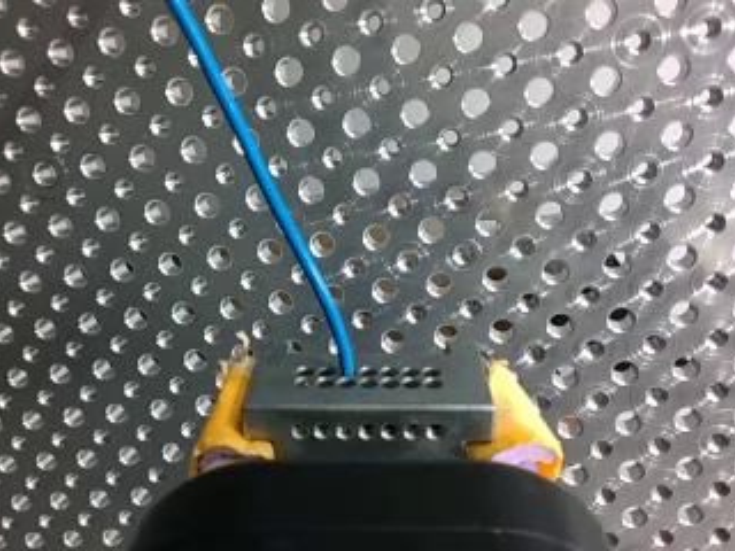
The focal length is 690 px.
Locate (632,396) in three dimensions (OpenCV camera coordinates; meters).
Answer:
(0.095, 0.043, 0.250)

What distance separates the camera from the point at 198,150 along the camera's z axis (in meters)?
0.250

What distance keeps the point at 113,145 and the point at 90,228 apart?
3.4cm

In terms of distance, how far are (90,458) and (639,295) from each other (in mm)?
234

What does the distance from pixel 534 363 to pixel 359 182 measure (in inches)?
3.59

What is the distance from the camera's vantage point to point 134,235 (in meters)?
0.261

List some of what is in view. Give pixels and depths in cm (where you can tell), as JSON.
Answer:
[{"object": "connector", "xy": [361, 386], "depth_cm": 11.8}, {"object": "blue cable", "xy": [260, 173]}, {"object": "perforated metal counter", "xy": [612, 230], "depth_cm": 23.4}]

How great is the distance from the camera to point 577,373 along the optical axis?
25.0 cm

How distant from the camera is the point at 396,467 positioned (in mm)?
84

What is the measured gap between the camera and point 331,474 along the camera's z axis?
0.082m

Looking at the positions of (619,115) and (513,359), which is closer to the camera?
(619,115)

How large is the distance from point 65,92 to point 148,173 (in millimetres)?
40

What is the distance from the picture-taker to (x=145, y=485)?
0.967 ft

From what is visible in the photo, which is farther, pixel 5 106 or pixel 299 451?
pixel 5 106

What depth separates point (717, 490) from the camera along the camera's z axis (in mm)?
256

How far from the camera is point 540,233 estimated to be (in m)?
0.237

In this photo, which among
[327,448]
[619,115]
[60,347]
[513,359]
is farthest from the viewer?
[60,347]

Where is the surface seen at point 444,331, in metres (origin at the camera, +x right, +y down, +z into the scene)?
(0.028, 0.021, 0.256)
